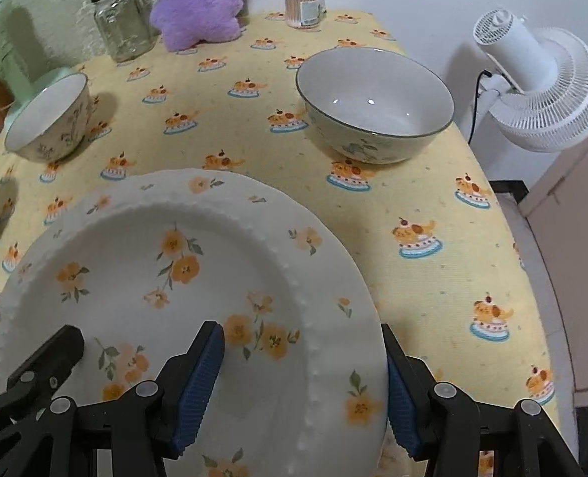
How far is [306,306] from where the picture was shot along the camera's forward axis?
102 mm

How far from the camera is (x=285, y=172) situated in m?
0.26

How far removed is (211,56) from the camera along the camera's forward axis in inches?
14.12

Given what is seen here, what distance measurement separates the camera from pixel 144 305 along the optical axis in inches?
5.32

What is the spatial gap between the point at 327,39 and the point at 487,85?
313 mm

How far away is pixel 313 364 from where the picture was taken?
0.09 meters

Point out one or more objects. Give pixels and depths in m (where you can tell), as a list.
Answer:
- white fan (542,79)
- yellow cake-print cloth (447,248): 0.220 m

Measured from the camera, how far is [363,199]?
24.2 cm

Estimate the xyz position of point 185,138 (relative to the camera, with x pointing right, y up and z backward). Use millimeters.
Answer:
(-108, 100, -283)

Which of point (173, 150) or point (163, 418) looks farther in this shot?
point (173, 150)

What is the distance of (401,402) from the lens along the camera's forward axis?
0.07 m

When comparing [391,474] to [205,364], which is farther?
[391,474]

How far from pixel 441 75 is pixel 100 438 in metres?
0.79

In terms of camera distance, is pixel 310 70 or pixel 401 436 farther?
pixel 310 70

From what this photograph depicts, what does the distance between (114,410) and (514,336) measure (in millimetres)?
252

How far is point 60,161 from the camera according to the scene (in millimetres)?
289

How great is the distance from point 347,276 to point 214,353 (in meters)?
0.06

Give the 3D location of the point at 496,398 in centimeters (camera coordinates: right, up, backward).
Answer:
(14.6, -11.4, -16.4)
